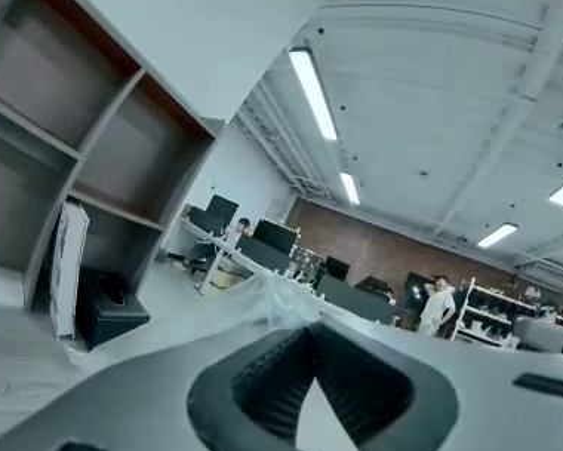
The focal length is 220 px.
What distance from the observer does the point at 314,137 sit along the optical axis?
3.467 meters

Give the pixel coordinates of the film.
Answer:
(261, 297)

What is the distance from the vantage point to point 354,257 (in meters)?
4.755

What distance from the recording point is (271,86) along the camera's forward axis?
2.691 meters

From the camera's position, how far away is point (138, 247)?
57.6 cm

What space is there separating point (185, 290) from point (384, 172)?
11.461 ft

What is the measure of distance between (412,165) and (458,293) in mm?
2959

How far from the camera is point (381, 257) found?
456.0 centimetres

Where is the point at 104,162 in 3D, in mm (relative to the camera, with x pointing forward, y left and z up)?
(476, 443, 144)

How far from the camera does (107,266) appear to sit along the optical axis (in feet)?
1.849

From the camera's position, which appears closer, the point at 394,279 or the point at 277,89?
the point at 277,89

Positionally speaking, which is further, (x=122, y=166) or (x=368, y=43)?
(x=368, y=43)

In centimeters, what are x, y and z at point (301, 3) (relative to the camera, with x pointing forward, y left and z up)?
(71.2, -5.9, 97.1)

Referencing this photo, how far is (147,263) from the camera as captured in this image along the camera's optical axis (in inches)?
21.71

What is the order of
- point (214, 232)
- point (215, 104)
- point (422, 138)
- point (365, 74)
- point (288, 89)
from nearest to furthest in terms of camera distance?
point (215, 104), point (365, 74), point (422, 138), point (288, 89), point (214, 232)

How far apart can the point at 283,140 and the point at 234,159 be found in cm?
102.1

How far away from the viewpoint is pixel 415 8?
0.983m

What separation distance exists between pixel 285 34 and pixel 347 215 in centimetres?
469.0
